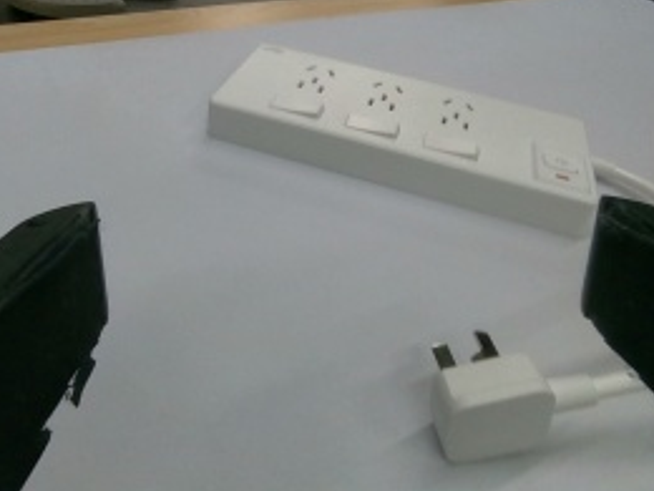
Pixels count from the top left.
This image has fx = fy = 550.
If the white plug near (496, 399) and the white power strip swapped places, would the white plug look bigger to the camera afterward?
Answer:
No
Which would a tape measure from the camera show a bigger reading for, the white plug or the white power strip?
Answer:
The white power strip
Pulling the white power strip toward the side edge of the photo it's closest to: right or left?
Answer:
Right
After applying np.flipud to the image, which would appear lower, the white power strip or the white plug?
Answer:
The white power strip
